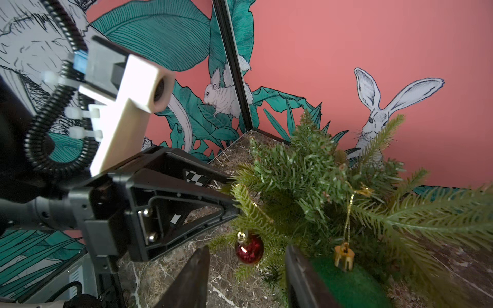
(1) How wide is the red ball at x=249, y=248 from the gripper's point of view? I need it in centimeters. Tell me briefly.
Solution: The red ball at x=249, y=248 is approximately 2.7 cm in width.
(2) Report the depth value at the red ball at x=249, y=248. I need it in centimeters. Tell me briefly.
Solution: The range from the camera to the red ball at x=249, y=248 is 15.9 cm.
